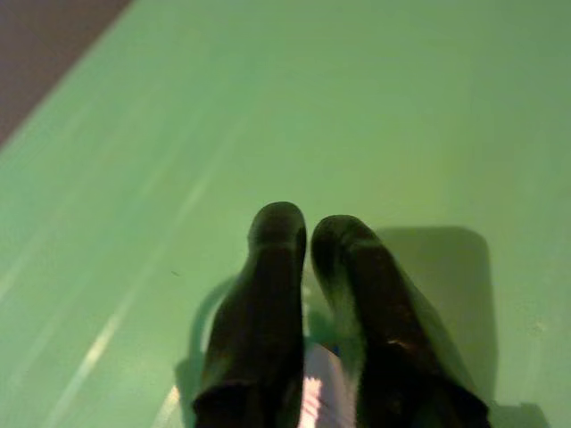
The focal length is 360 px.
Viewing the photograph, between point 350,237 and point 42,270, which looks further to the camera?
point 42,270

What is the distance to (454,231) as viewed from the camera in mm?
129

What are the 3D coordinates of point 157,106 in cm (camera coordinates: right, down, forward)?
(-7.6, -6.1, 21.3)

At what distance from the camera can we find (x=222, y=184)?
0.560 feet

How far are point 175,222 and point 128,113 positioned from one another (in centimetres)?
9.3

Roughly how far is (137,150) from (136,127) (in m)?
0.018

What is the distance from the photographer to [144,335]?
0.470 ft

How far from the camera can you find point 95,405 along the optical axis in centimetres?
13.5

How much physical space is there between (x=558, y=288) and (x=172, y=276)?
14.1cm

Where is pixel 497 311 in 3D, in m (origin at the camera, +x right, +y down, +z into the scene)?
(0.069, 0.033, 0.117)

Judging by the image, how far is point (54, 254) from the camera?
0.175m

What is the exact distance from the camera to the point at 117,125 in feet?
0.701

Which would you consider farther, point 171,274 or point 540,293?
point 171,274

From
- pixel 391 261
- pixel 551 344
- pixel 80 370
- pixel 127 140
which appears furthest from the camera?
pixel 127 140

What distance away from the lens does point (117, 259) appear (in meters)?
0.164

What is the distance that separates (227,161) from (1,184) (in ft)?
0.477

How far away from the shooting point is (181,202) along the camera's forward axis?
0.171m

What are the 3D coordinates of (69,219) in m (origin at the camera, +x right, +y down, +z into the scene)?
(-0.111, 0.005, 0.184)

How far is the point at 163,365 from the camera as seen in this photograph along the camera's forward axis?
135 millimetres

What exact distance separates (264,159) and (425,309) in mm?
118

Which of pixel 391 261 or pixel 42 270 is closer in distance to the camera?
pixel 391 261

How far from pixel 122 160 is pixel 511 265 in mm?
187

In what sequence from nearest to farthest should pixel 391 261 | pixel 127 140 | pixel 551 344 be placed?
pixel 391 261
pixel 551 344
pixel 127 140
